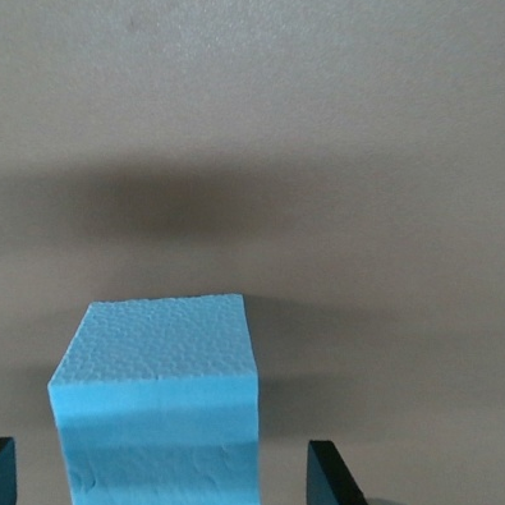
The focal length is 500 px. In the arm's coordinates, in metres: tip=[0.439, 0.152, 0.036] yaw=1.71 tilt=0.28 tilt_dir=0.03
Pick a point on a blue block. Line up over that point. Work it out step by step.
Blue block: at (155, 384)
Going straight down, the gripper lands at: (163, 449)
Offset right in the picture ≈ 0.001 m
Offset up in the picture ≈ 0.038 m
Picture right, in the arm's axes = (cos(yaw), sin(yaw)) = (cos(1.71), sin(1.71)) = (-0.139, 0.990)
Picture up, in the arm's axes = (-sin(yaw), cos(yaw)) = (-0.990, -0.139)
Move = offset right × picture right + offset up × picture up = 0.001 × (-0.139, 0.990) + 0.038 × (-0.990, -0.139) = (-0.038, -0.004) m
Goal = tip + move = (0.439, 0.152) + (-0.038, -0.004) = (0.401, 0.148) m
Length of the move = √((-0.038)² + (-0.004)²) = 0.038 m
Lined up before moving (within 0.02 m)? 0.038 ≥ 0.02, so no
